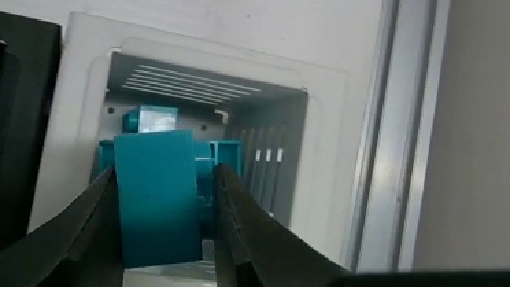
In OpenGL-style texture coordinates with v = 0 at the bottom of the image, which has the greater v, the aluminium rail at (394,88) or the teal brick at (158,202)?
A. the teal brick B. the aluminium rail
B
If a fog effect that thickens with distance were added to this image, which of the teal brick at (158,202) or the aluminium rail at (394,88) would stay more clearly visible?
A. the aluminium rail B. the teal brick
B
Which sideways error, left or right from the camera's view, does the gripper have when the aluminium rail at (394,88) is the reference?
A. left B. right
A
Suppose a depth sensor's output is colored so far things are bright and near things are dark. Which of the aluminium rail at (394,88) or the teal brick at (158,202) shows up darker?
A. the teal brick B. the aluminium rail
A
